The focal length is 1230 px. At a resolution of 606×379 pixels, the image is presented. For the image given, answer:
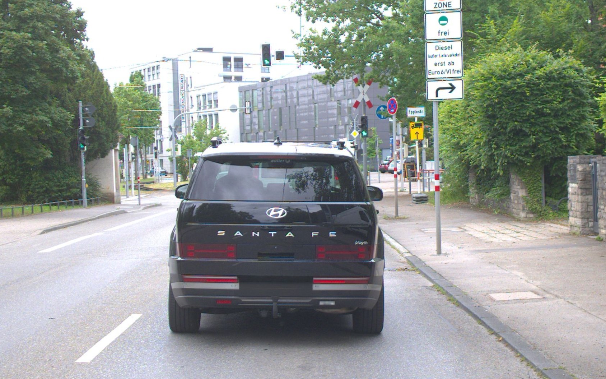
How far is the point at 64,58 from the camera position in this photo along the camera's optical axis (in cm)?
4077

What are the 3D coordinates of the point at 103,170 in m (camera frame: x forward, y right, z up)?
(57.56, -9.35, 0.87)

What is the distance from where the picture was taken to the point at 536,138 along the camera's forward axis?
27559mm

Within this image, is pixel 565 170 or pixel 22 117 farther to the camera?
pixel 22 117

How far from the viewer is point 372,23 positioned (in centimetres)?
4337

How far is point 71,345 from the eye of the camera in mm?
10145

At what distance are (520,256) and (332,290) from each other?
9.37 meters

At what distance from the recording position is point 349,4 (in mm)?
43543

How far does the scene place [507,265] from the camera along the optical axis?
56.9 feet

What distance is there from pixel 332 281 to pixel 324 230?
41cm

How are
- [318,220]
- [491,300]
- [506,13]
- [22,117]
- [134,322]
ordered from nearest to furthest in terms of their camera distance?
1. [318,220]
2. [134,322]
3. [491,300]
4. [506,13]
5. [22,117]

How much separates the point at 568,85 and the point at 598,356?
18.8m

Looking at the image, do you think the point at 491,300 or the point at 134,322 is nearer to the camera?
the point at 134,322

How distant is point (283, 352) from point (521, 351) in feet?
6.37

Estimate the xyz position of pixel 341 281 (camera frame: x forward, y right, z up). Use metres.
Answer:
(9.74, 0.30, -0.73)

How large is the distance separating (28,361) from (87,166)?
46.0 m

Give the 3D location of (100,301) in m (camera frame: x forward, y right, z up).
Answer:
(13.42, -2.21, -1.21)

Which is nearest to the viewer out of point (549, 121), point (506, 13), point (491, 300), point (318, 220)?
point (318, 220)

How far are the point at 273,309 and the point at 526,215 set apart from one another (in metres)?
19.8

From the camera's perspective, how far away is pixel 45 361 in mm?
9412

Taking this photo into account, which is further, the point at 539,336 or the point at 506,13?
the point at 506,13

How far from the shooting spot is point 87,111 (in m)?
52.5

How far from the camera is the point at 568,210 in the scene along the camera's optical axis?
27961mm
